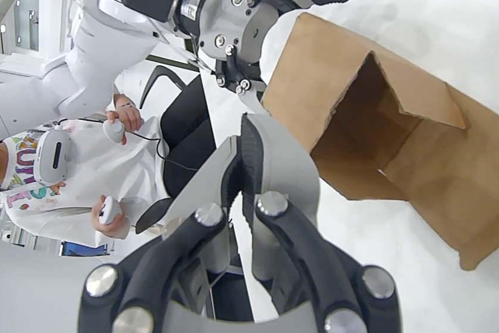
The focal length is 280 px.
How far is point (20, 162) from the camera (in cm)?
75.8
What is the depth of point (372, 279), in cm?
6.8
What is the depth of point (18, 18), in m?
5.163
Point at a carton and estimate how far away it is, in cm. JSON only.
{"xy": [384, 129], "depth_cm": 22.3}
